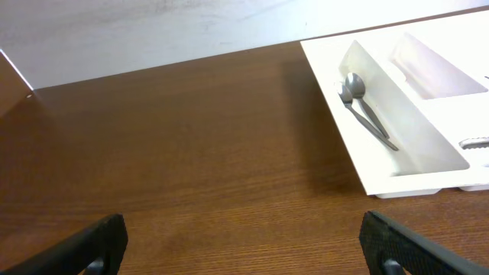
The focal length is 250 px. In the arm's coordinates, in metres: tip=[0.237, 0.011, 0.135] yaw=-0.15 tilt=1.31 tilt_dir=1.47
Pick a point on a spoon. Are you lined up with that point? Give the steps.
Spoon: at (354, 82)
Going straight down, the gripper lands: below the image
Error right in the image ≈ 0.145 m
Error up in the image ≈ 0.286 m
Image right, in the arm's axes = (cos(yaw), sin(yaw)) = (cos(-0.15), sin(-0.15)) = (0.989, -0.149)
Image up, in the arm's axes = (-sin(yaw), cos(yaw)) = (0.149, 0.989)
Move = error right × image right + error up × image up = 0.145 × (0.989, -0.149) + 0.286 × (0.149, 0.989) = (0.186, 0.261) m
Target = tip + move = (0.237, 0.011) + (0.186, 0.261) = (0.423, 0.272) m
Distance to move = √(0.186² + 0.261²) = 0.320 m
Lined up (within 0.02 m)? 0.320 ≥ 0.02, so no
